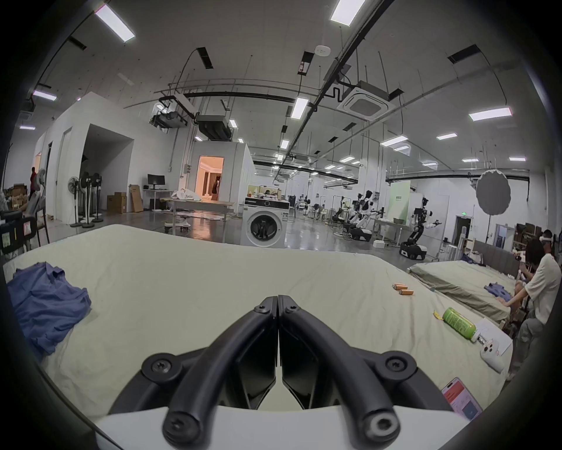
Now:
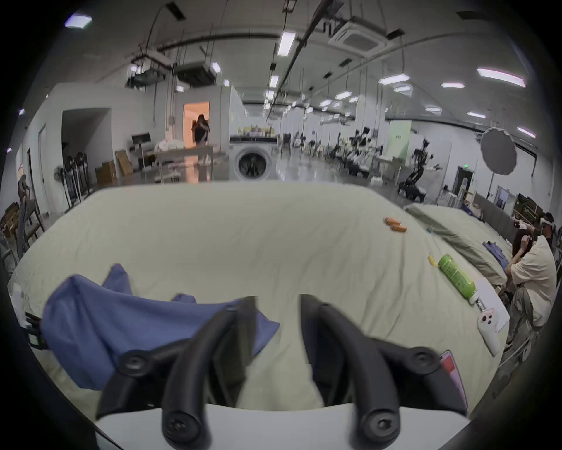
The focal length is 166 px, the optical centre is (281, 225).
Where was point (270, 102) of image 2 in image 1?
[279, 163]
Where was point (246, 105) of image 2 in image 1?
[257, 164]
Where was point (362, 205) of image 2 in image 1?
[373, 273]
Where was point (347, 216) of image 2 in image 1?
[362, 285]
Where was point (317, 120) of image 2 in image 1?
[321, 183]
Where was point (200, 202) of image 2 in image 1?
[228, 265]
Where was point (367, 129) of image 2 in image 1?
[369, 193]
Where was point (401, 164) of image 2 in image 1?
[402, 224]
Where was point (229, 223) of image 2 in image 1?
[262, 290]
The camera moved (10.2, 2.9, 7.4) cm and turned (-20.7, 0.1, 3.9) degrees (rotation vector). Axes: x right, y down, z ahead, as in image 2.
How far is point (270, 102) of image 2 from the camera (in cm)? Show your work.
Same point in image 1: (279, 163)
Lens distortion: too large to triangulate
Depth ~ 655.6 cm
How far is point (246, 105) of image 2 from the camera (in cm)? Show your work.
Same point in image 1: (257, 164)
Lens distortion: too large to triangulate
Depth ~ 657.9 cm
